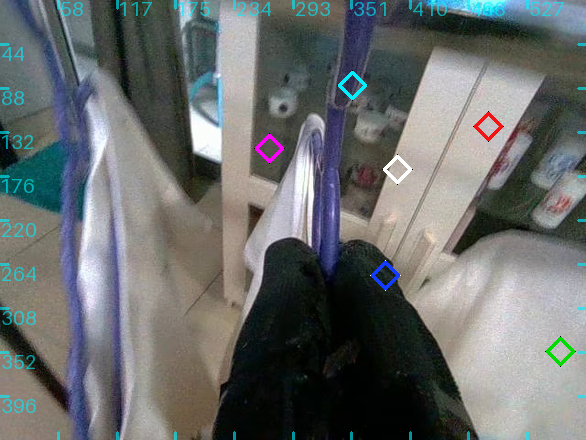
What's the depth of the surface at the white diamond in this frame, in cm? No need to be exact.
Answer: About 57 cm
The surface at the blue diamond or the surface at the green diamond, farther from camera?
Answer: The surface at the green diamond
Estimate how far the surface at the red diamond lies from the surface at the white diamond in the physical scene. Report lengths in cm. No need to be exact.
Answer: About 13 cm
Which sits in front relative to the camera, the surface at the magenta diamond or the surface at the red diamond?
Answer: The surface at the red diamond
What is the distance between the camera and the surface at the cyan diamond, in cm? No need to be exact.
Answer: About 8 cm
